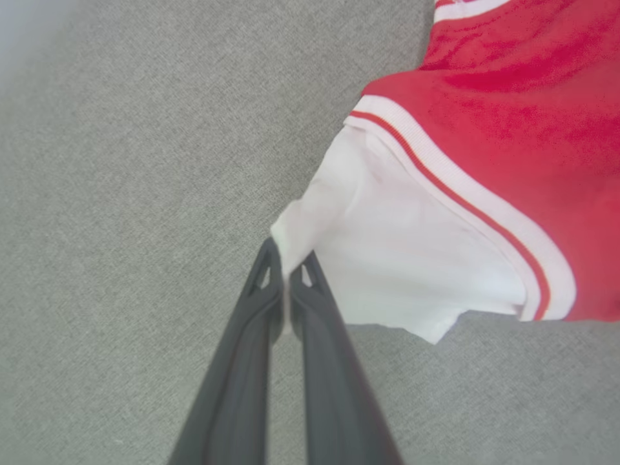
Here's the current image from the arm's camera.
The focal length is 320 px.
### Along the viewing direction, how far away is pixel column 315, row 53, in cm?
About 18.4 centimetres.

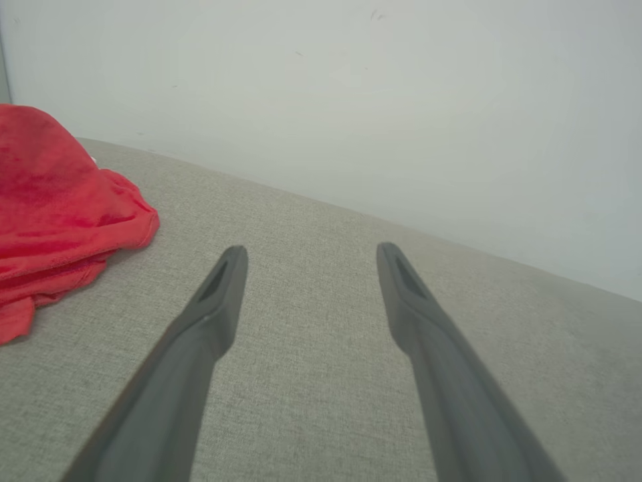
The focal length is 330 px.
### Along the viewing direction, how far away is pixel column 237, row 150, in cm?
About 66.7 centimetres.

